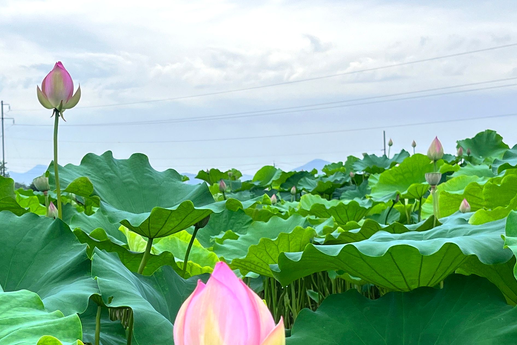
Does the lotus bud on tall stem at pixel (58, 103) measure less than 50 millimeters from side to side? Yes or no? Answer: No
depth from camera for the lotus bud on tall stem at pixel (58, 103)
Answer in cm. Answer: 202.6 centimeters or so.
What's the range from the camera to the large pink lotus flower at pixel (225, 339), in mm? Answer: Approximately 1001 millimeters.
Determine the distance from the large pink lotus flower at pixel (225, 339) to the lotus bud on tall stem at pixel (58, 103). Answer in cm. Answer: ~114.2 centimeters
